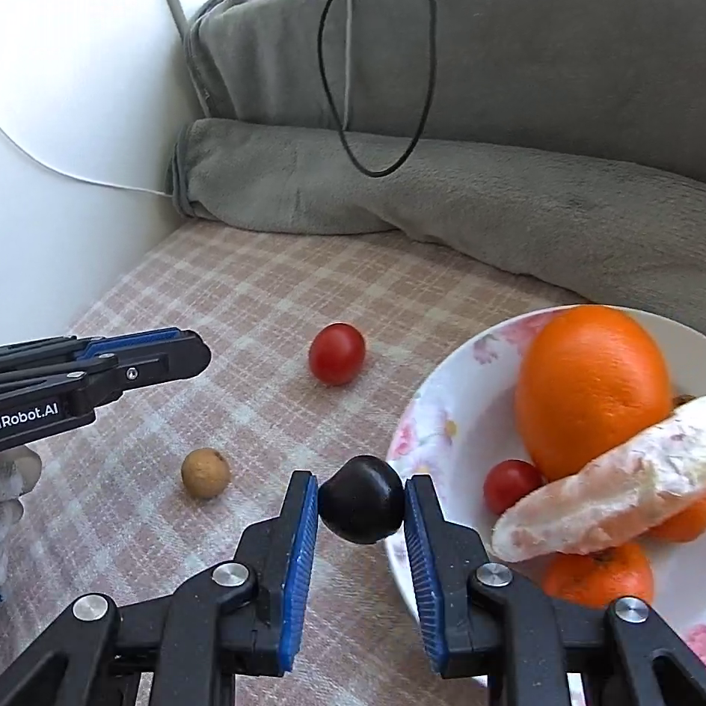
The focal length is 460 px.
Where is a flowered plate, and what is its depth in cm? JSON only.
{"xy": [703, 582], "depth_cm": 12.5}
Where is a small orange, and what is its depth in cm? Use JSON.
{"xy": [620, 571], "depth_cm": 11.9}
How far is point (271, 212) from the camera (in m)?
0.380
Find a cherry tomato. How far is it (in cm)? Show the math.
Pixel: (337, 348)
Edges: (336, 323), (336, 385)
Apparent span = 385 - 323 = 62 px
Physical span: about 3.3 cm
Distance from the camera = focal length * physical span / apparent span = 460 * 3.3 / 62 = 24.5 cm
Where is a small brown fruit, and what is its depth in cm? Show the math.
Pixel: (204, 470)
Edges: (193, 450), (216, 496)
Apparent span = sqrt((216 - 193)^2 + (496 - 450)^2) = 51 px
Physical span: about 2.5 cm
Distance from the camera = focal length * physical span / apparent span = 460 * 2.5 / 51 = 22.5 cm
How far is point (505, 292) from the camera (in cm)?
27.5
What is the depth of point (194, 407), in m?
0.273
